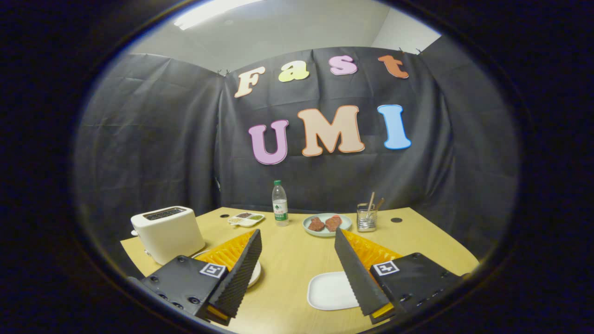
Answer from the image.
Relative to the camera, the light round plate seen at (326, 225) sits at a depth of 24.0 in.
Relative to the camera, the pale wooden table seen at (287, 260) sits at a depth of 15.7 in.
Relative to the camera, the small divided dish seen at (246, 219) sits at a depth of 28.4 in.
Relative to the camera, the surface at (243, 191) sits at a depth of 42.4 in.
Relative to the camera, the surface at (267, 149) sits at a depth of 40.4 in.
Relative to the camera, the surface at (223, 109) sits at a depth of 41.9 in.
